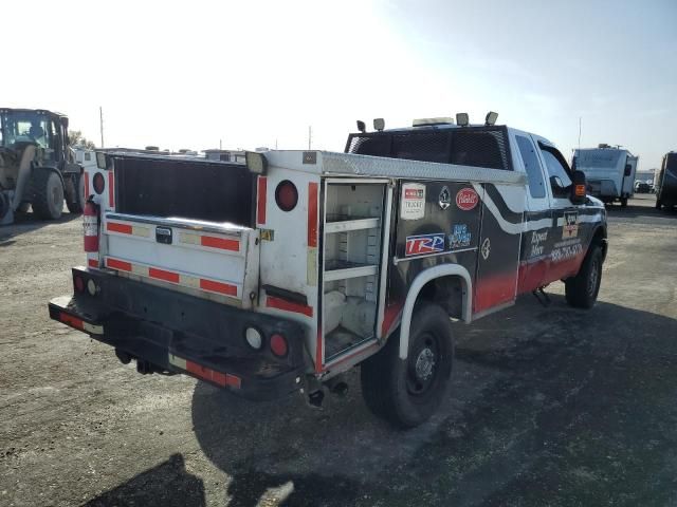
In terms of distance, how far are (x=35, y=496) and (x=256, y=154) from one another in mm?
2207

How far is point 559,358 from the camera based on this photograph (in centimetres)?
517

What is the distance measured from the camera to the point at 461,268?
12.8 ft

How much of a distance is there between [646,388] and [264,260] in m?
3.69

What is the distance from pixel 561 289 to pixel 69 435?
7479 millimetres

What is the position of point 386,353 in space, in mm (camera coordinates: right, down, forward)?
(322, 670, 3408)

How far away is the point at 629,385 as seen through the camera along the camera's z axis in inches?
179

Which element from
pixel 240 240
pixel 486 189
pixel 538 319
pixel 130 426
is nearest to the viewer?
pixel 240 240

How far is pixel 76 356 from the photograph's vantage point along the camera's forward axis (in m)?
4.66

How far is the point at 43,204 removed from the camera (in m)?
14.1

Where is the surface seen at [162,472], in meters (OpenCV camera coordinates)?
(-1.04, 1.30, 3.01)

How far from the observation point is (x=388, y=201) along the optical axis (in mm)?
3088

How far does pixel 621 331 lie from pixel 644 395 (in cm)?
202

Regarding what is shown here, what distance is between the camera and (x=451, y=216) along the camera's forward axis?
3746 millimetres

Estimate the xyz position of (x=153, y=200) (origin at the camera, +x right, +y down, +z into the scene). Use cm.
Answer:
(-129, -37, 357)

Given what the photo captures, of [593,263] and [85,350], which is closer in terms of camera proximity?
[85,350]

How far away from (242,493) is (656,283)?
870 centimetres

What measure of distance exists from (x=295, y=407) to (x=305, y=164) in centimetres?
208

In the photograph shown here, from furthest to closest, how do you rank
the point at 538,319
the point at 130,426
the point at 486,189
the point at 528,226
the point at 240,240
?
the point at 538,319 > the point at 528,226 > the point at 486,189 > the point at 130,426 > the point at 240,240

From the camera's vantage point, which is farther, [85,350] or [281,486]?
[85,350]

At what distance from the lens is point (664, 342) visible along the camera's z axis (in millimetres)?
5711

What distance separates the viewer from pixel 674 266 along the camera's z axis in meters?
10.7

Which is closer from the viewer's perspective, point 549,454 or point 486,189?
point 549,454
